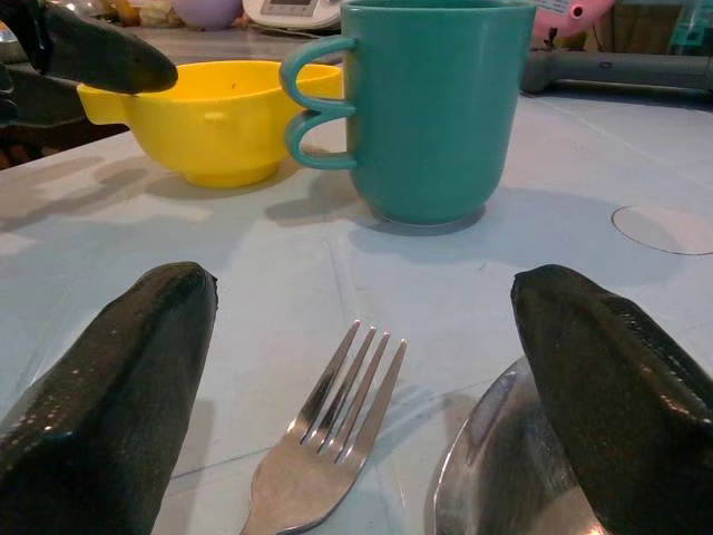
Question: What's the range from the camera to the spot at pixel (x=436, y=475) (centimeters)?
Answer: 11.1 cm.

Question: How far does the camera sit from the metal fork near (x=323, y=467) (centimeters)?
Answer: 11.1 cm.

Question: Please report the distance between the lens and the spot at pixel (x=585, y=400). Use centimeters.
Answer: 7.4 cm.

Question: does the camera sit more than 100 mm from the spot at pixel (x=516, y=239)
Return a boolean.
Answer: True

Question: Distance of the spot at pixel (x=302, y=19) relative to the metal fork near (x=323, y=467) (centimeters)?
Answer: 74.9 cm.

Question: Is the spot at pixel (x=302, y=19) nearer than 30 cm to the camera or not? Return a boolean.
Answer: False

